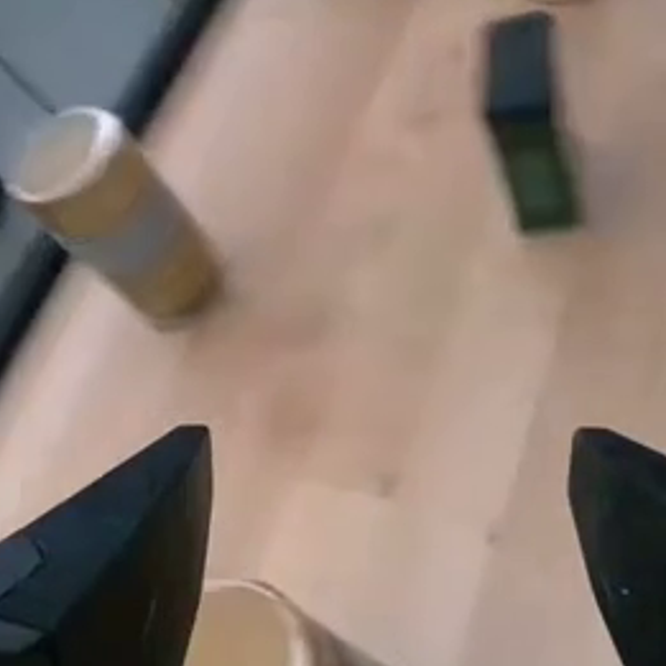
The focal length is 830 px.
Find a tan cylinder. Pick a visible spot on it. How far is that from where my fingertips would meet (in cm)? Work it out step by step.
Where the fingertips would meet: at (389, 476), depth ≈ 11.0 cm
Tan cylinder: at (88, 185), depth ≈ 36.6 cm
Ahead = object depth - fingertip depth = 36.6 - 11.0 = 25.6 cm
Right of the fingertips ≈ -11.0 cm
Down from the fingertips ≈ -8.4 cm
Straight-line distance = √(ahead² + right² + down²) = √(25.6² + (-11.0)² + (-8.4)²) = 29.1 cm
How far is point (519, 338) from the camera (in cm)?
36.6
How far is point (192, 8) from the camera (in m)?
0.588
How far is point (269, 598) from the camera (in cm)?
22.8
